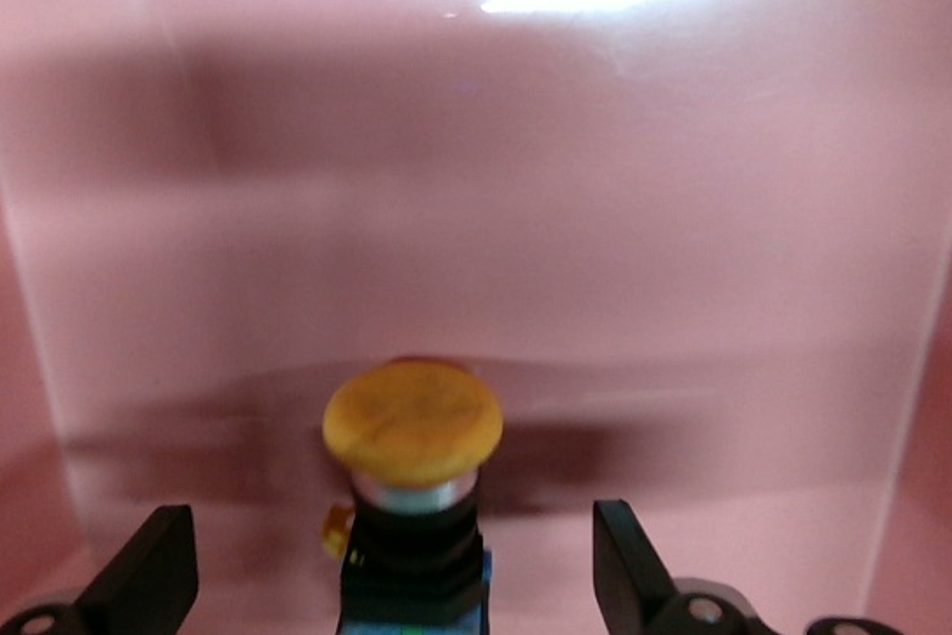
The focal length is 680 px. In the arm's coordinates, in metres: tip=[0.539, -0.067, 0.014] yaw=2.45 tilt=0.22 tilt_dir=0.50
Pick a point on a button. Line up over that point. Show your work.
Button: pixel (412, 417)
Going straight down, the gripper lands at: (395, 518)
Gap right in the image ≈ 0.004 m
Gap up in the image ≈ 0.024 m
Image right, in the arm's axes = (cos(yaw), sin(yaw)) = (cos(2.45), sin(2.45)) = (-0.770, 0.638)
Image up, in the arm's axes = (-sin(yaw), cos(yaw)) = (-0.638, -0.770)
Move = gap right * image right + gap up * image up = 0.004 * (-0.770, 0.638) + 0.024 * (-0.638, -0.770) = (-0.018, -0.016) m
New position = tip + move = (0.539, -0.067) + (-0.018, -0.016) = (0.521, -0.083) m
Length of the move = sqrt((-0.018)^2 + (-0.016)^2) = 0.024 m
Already lined up (within 0.02 m)? 0.024 >= 0.02, so no
